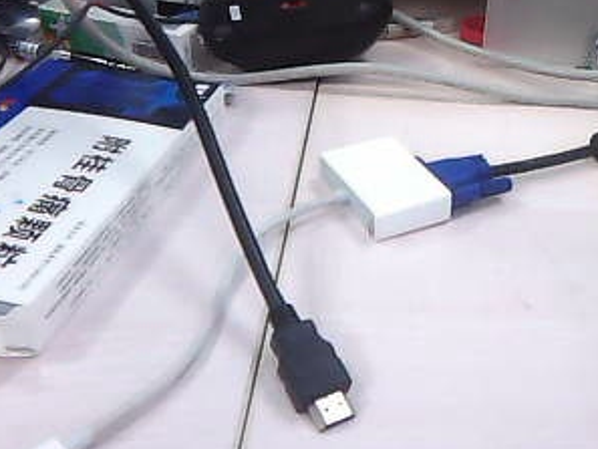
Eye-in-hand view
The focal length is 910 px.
Where in the image do you see the blue-and-white box, and how far from the camera (in mm)?
(1, 196), 370 millimetres
